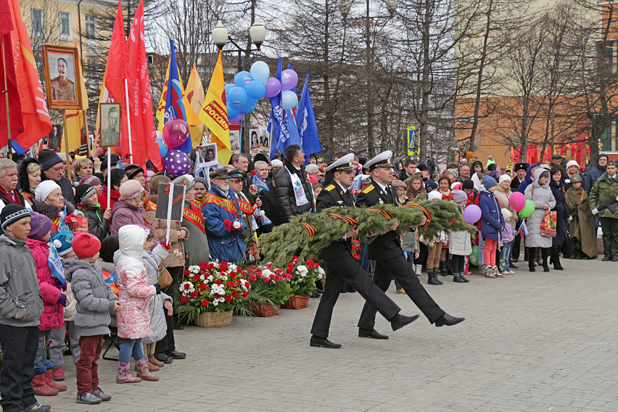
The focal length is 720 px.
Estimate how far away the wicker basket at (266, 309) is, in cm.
988.3
